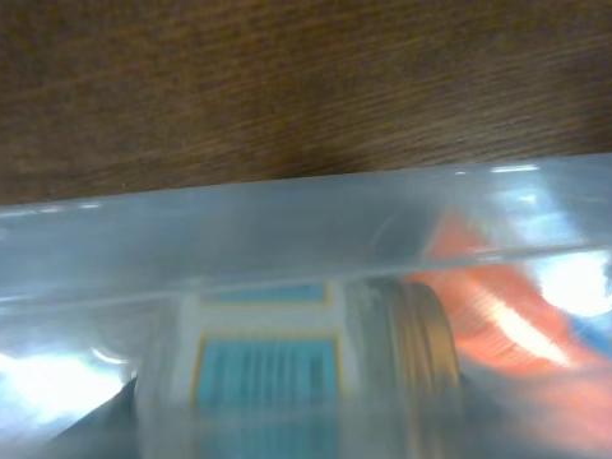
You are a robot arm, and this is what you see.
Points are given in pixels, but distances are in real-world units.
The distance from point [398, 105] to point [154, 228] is 7.5cm.
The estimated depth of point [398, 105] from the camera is 11.3cm.
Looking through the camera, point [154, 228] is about 11.3cm away.
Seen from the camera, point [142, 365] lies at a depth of 12.6cm.
